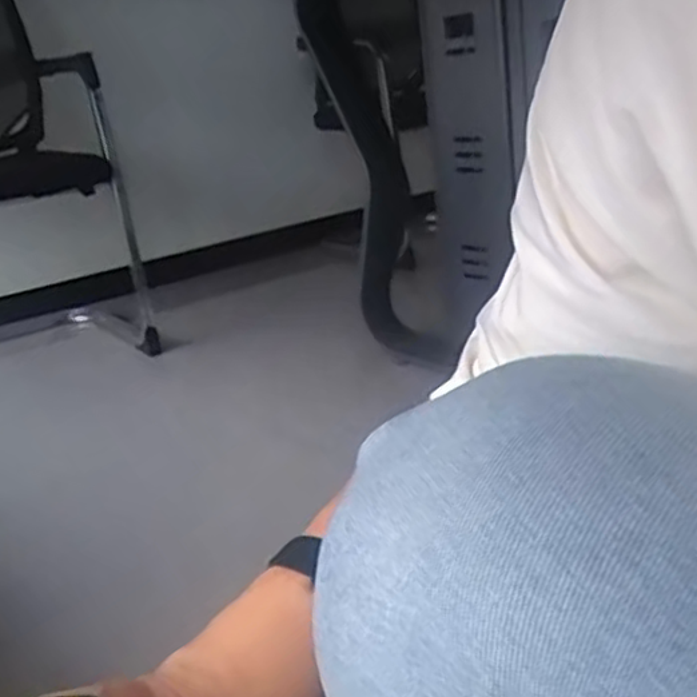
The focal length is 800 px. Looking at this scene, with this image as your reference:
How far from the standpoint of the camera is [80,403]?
84.62 inches

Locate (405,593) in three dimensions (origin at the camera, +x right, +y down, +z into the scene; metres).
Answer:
(0.013, 0.056, 0.183)

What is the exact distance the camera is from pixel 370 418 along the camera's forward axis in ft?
8.985

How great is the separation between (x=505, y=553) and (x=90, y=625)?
2301 millimetres

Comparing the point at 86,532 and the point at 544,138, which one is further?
the point at 86,532

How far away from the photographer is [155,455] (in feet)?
7.657

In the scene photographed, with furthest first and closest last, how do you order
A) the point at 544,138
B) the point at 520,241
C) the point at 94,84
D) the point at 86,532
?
1. the point at 86,532
2. the point at 94,84
3. the point at 520,241
4. the point at 544,138

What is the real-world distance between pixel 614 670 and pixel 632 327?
0.624ft

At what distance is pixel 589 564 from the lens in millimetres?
162

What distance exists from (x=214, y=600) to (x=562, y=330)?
7.647 ft

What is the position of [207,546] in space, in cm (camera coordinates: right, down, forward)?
(-43.4, 61.1, 247.2)

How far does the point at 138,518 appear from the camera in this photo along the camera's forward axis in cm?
230.8

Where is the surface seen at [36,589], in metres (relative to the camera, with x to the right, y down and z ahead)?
(-0.826, 0.639, 2.136)

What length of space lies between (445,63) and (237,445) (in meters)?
1.527

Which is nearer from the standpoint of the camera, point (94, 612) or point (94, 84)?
point (94, 84)

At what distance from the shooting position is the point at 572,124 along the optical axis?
11.56 inches

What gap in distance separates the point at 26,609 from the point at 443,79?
5.627 ft

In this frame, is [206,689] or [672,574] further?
[206,689]

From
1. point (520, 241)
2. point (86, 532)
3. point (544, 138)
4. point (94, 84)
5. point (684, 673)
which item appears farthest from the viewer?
point (86, 532)

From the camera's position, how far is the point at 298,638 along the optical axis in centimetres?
37.8

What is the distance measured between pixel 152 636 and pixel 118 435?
602 mm

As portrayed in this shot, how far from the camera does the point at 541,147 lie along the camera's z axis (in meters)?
0.322

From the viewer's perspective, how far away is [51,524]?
7.067 feet
